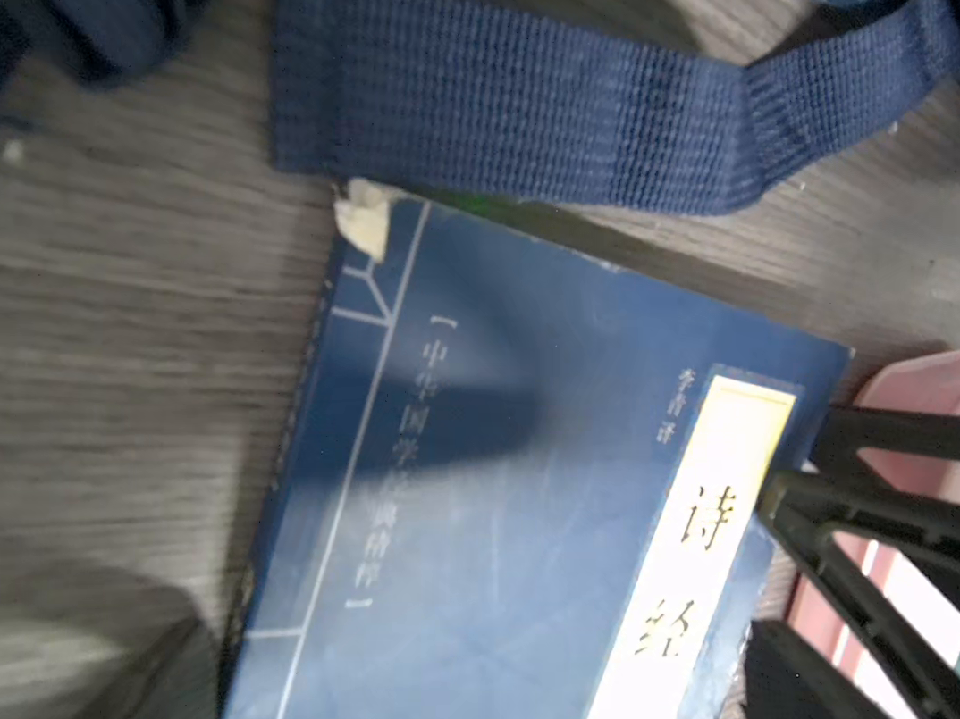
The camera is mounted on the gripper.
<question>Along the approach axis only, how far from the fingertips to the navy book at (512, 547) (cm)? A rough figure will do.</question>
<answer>about 2 cm</answer>
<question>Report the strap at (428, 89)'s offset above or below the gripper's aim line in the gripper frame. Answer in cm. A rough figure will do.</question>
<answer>up: 8 cm</answer>
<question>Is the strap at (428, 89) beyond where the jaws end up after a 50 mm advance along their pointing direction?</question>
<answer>no</answer>
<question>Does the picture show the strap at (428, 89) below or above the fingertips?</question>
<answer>above</answer>
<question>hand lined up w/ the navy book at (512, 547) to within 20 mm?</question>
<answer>yes</answer>
